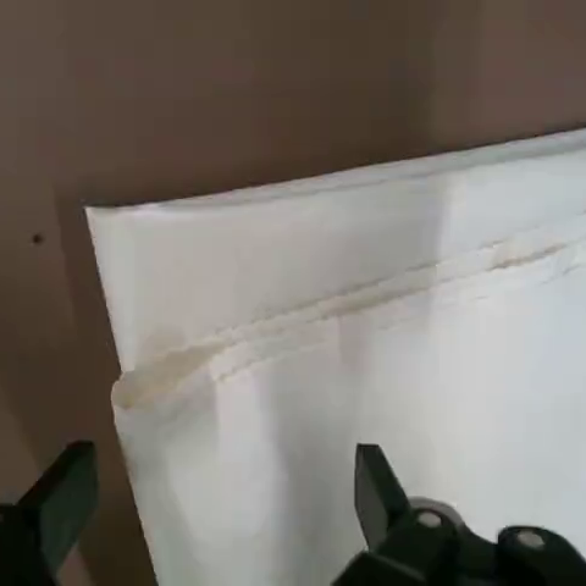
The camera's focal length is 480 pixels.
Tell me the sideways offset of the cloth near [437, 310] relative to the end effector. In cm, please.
right by 9.0 cm
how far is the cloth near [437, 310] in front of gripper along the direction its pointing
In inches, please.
about 2.5 in
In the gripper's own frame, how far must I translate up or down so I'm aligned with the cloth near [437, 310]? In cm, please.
up by 3.8 cm
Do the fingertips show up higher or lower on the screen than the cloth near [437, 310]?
lower
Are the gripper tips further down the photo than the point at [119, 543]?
no
